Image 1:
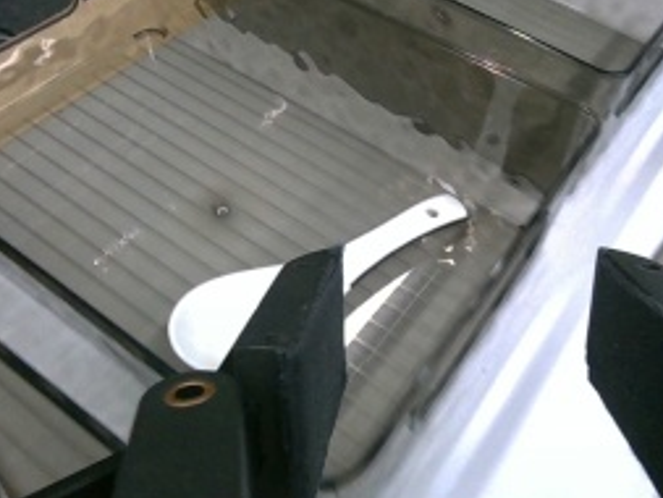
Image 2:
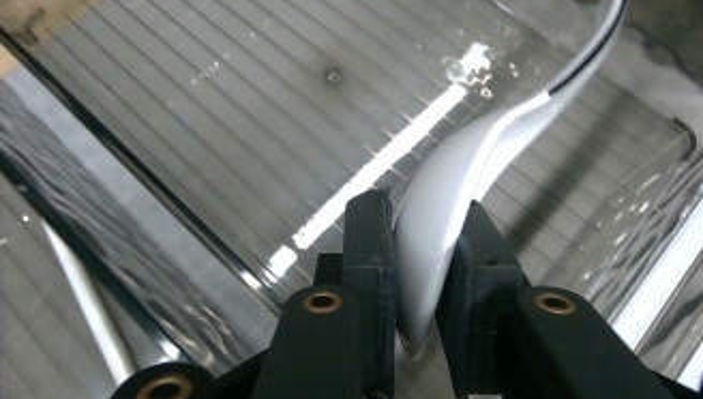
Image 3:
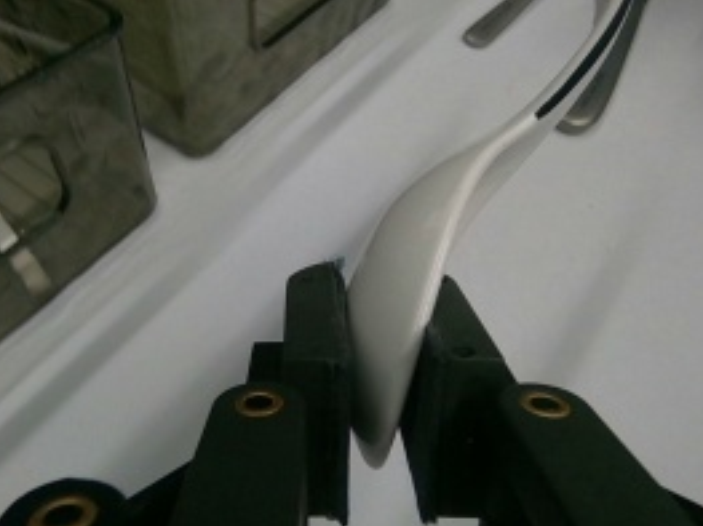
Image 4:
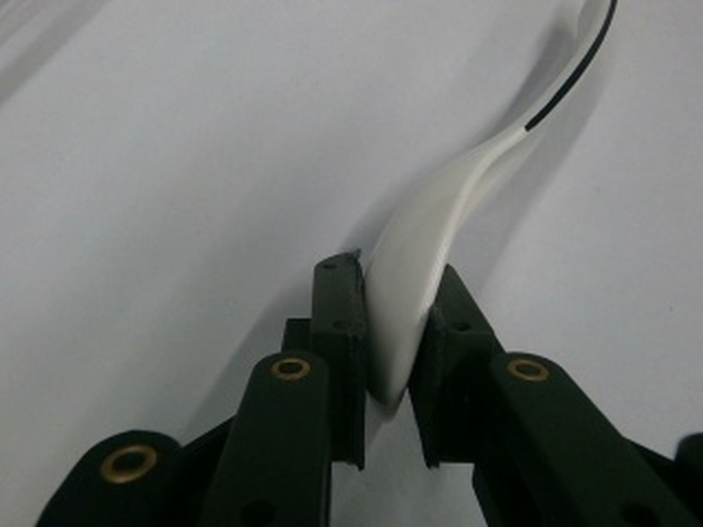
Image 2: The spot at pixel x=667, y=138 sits 0.177 metres from the camera.
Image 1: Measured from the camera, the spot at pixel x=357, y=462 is 0.205 metres away.
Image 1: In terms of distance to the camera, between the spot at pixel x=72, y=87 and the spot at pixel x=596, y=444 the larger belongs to the spot at pixel x=72, y=87.
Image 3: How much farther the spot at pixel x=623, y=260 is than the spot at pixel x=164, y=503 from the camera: 0.164 metres.
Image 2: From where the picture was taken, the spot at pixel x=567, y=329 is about 0.064 metres away.
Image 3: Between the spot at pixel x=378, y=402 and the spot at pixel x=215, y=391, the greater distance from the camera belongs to the spot at pixel x=215, y=391.
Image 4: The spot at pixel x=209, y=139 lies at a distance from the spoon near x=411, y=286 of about 0.079 metres.
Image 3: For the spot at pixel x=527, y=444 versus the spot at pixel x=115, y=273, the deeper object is the spot at pixel x=115, y=273.
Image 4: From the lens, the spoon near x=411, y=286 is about 0.092 metres away.
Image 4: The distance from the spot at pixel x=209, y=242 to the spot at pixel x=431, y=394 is 0.074 metres.
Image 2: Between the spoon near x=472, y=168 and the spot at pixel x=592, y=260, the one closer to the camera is the spoon near x=472, y=168.
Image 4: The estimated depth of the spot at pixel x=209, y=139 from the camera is 0.135 metres.
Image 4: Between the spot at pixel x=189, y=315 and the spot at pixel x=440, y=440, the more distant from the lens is the spot at pixel x=189, y=315.
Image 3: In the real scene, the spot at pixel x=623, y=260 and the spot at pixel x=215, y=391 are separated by 0.159 metres, point to point.
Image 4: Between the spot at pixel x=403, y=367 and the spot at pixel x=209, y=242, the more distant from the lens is the spot at pixel x=209, y=242.
